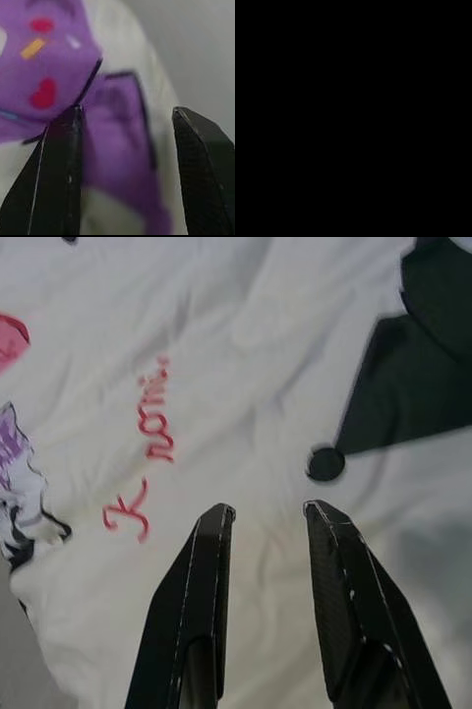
- estimated depth of the surface at (1, 41): 11.4cm
- the surface at (42, 69) camera depth: 11.2cm
- d(the surface at (177, 139), the surface at (42, 69)): 4.2cm
- the surface at (115, 214) range from camera: 11.2cm
- sensor-to-surface at (125, 60) distance: 12.0cm
- the surface at (158, 96) range from camera: 12.3cm
- the surface at (162, 233)–the surface at (115, 214) distance: 1.4cm
